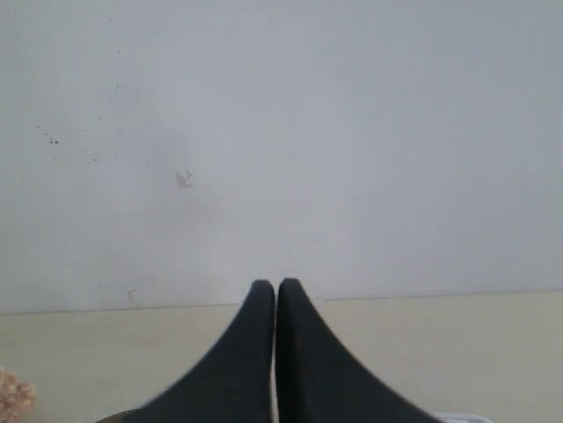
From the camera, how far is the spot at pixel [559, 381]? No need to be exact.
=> 49cm.
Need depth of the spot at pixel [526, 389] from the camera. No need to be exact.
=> 49cm.
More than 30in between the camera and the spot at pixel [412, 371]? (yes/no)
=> No.
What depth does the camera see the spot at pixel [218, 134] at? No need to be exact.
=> 65cm.
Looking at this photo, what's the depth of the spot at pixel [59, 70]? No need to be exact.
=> 65cm.
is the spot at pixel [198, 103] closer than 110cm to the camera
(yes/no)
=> Yes.
